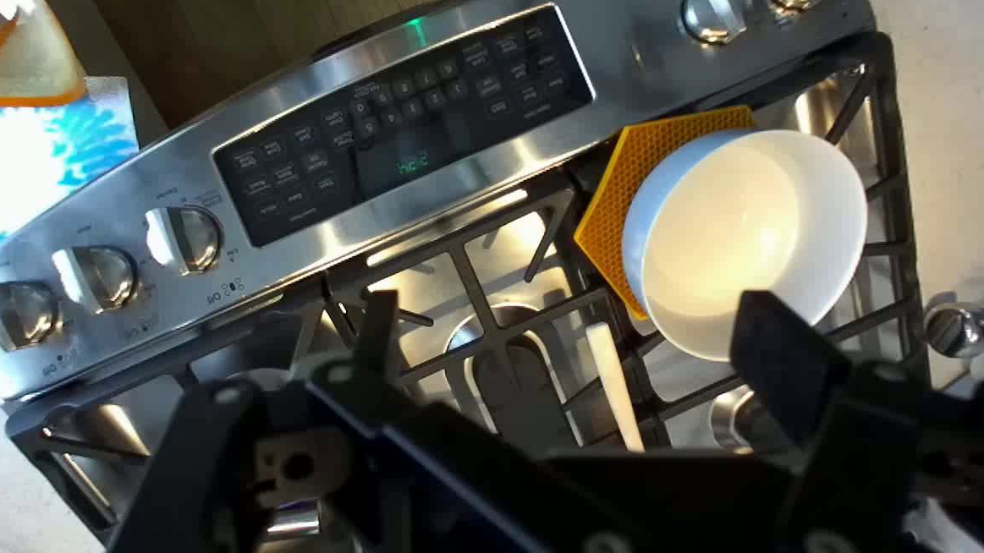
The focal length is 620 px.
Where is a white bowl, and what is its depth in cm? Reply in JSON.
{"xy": [748, 232], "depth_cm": 53.8}
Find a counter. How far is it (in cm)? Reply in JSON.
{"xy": [938, 112], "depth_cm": 55.4}
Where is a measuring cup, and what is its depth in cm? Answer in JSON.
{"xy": [953, 330], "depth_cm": 62.9}
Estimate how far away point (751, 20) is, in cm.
49.0
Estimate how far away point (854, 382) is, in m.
0.12
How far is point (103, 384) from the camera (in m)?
0.50
